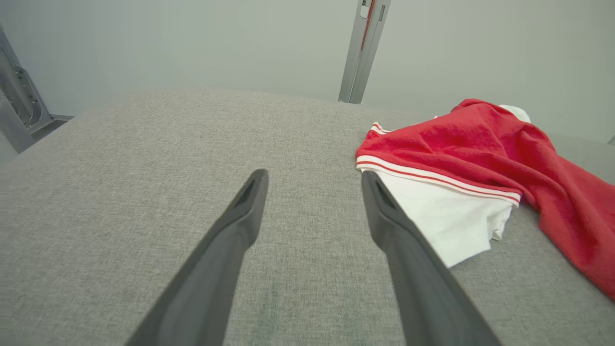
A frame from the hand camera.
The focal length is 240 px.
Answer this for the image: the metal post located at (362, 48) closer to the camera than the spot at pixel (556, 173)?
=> no
